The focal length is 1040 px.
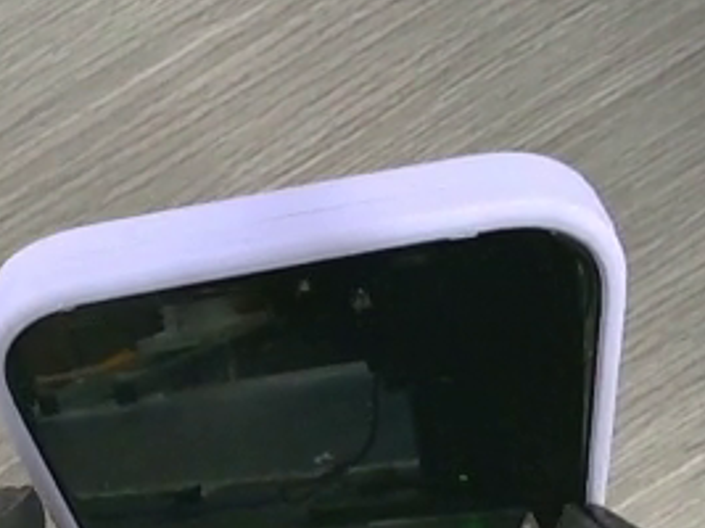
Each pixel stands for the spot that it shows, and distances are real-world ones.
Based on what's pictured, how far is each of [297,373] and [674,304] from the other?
193 mm

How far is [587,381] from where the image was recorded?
0.125 m

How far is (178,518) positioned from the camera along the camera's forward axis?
133 mm

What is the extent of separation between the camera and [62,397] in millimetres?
117

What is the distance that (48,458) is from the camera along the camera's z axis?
4.83 inches

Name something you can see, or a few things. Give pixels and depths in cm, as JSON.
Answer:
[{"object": "lilac case", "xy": [310, 489], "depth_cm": 13.3}]

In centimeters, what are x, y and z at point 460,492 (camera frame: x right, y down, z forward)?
(1.5, 3.1, 13.7)

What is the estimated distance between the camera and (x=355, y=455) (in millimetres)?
130

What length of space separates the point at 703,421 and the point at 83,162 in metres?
0.189

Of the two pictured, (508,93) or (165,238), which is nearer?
(165,238)

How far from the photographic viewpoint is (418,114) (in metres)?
0.304

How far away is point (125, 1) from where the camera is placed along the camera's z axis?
0.316 metres

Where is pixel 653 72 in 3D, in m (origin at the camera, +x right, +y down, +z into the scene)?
(0.085, -0.053, 0.305)

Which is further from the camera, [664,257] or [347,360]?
[664,257]

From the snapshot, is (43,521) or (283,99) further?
(283,99)

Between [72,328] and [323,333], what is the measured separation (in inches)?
1.08

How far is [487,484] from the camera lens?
0.136m

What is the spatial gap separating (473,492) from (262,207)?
1.99 inches
